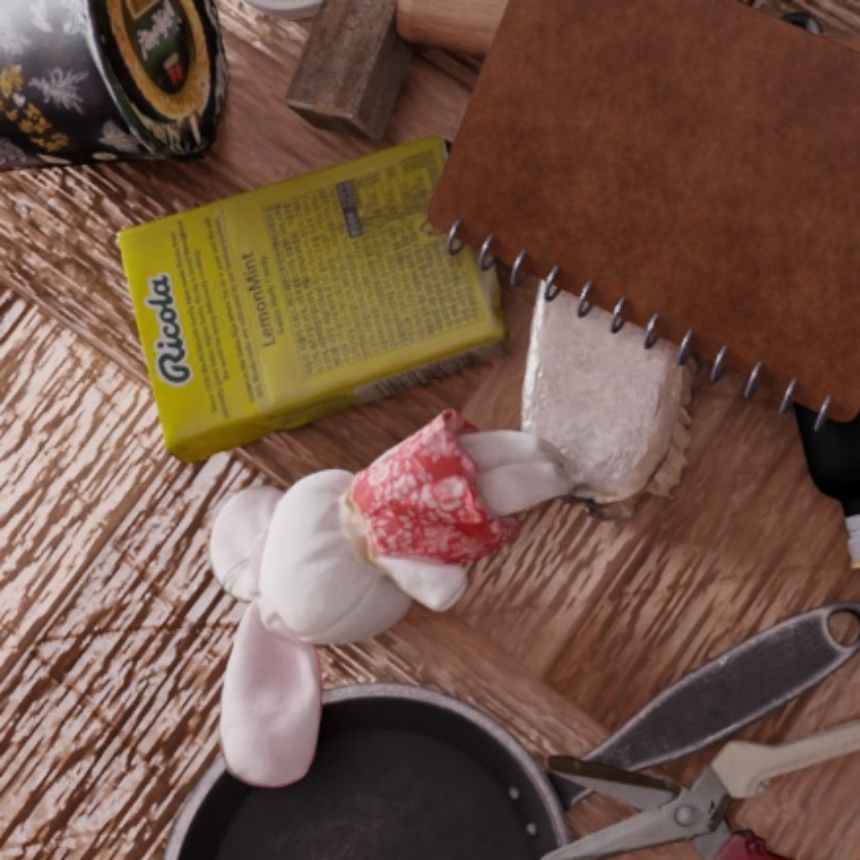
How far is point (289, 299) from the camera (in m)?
0.89
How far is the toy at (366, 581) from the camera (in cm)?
83.6
